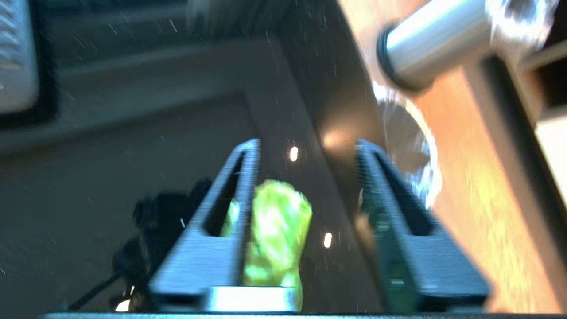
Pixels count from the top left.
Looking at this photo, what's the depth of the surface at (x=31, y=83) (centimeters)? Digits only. 14.7
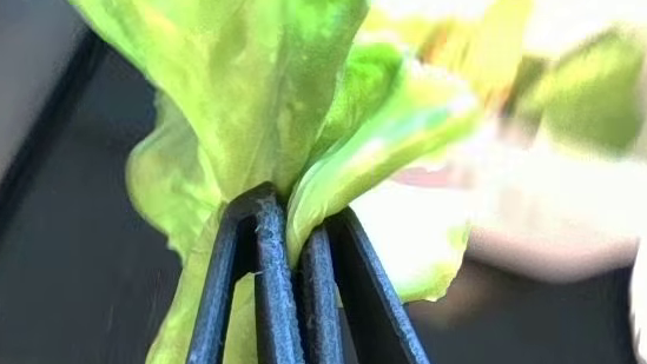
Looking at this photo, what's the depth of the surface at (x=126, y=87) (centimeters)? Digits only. 36.7
